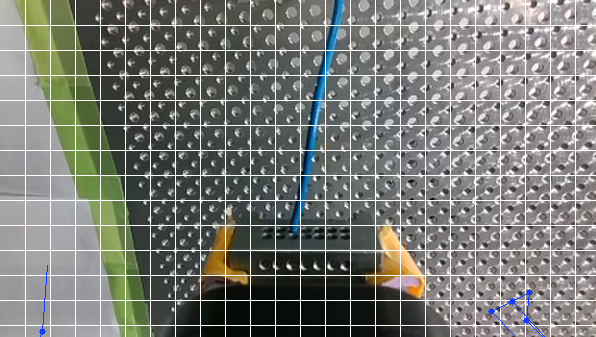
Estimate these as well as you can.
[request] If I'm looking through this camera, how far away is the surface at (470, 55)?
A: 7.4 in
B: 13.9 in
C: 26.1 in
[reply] B
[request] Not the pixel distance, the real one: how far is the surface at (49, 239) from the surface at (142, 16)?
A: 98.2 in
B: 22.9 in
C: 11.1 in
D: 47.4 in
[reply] C
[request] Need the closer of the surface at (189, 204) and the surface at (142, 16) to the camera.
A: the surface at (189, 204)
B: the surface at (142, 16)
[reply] B
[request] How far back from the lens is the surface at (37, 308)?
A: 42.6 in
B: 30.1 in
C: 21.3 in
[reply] C
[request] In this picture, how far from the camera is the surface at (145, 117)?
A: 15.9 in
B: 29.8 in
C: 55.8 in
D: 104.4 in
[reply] A
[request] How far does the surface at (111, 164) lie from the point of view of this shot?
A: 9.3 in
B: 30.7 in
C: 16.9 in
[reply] C
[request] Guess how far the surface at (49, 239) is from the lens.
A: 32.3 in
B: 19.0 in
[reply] B
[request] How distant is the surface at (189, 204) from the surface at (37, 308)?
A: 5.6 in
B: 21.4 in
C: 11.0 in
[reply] C
